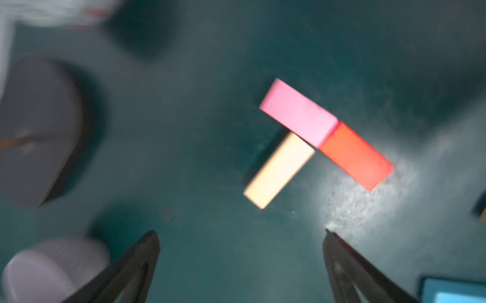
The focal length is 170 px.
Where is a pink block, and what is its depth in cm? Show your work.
Location: (311, 122)
Edge pixels: (267, 93), (329, 134)
Apparent size = √((329 − 267)² + (134 − 93)²) = 74 px
Physical size ≈ 6.2 cm
Distance = focal length × physical size ÷ apparent size = 170 × 6.2 ÷ 74 = 14.2 cm
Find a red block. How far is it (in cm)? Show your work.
Location: (345, 147)
Edge pixels: (330, 135), (383, 179)
Apparent size = √((383 − 330)² + (179 − 135)²) = 69 px
Physical size ≈ 5.6 cm
Distance = focal length × physical size ÷ apparent size = 170 × 5.6 ÷ 69 = 13.8 cm
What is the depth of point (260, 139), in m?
0.17
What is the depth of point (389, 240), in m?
0.16
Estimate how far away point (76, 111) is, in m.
0.20
